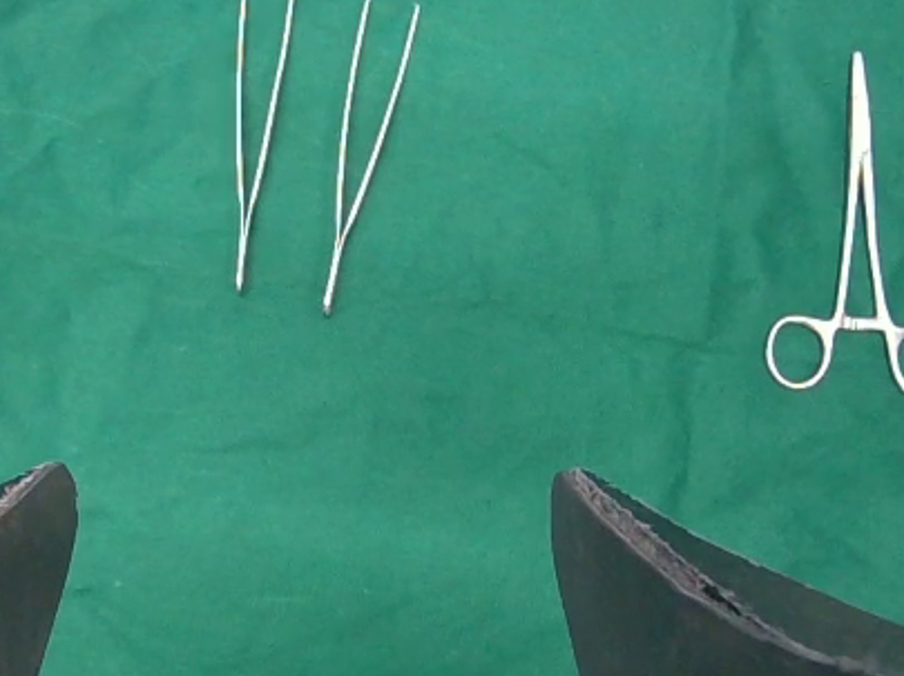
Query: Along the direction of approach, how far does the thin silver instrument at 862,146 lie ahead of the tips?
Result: That'd be 21.4 cm.
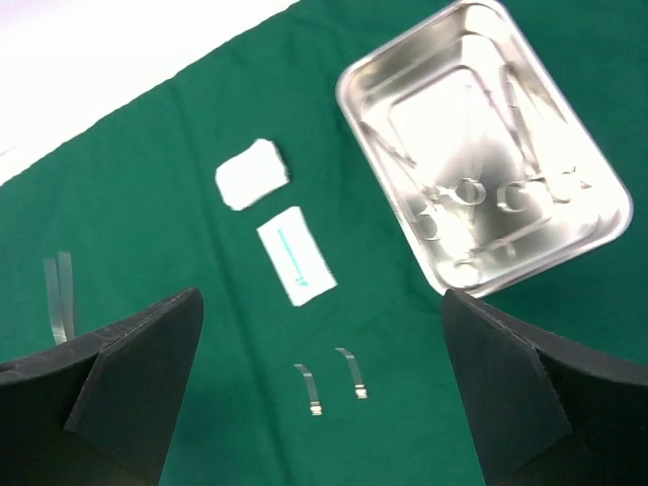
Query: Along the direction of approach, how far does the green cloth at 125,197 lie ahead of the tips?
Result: That'd be 28.0 cm.
